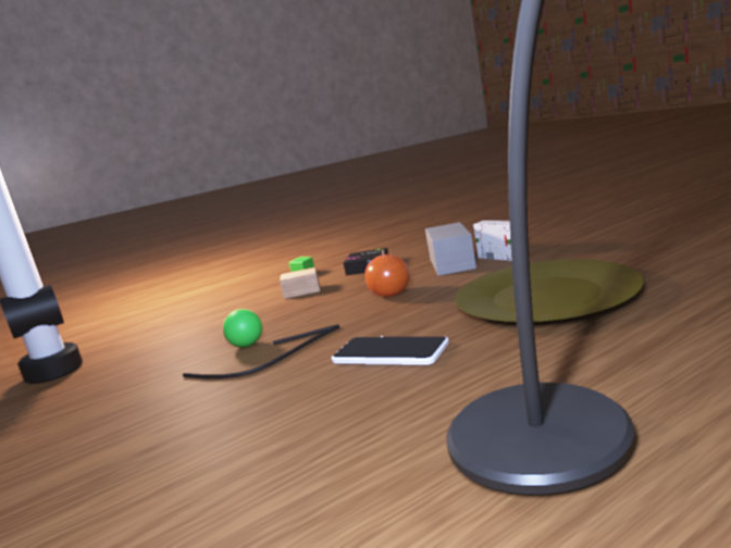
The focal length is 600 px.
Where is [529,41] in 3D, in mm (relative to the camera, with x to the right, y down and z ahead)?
(106, -150, 383)

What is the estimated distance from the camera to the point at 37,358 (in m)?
0.938

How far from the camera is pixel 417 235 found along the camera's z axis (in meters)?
1.423

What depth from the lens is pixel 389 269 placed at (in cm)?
97.0

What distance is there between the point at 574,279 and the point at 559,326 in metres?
0.171

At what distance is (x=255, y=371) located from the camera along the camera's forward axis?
2.629ft

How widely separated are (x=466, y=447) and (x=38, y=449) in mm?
505

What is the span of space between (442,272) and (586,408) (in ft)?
1.840

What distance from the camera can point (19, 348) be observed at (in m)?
1.146

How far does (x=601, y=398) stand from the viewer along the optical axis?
0.530 metres

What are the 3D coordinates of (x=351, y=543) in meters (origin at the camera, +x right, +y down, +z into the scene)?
(-0.009, 0.199, 0.447)

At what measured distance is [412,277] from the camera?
1086 millimetres

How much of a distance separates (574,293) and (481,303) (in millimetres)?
133

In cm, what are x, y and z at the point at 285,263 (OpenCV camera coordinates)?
(-18.1, -2.4, 140.2)

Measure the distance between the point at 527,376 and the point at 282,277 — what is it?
2.263 ft

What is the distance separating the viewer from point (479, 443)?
50.4 cm

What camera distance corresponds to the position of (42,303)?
0.924 meters
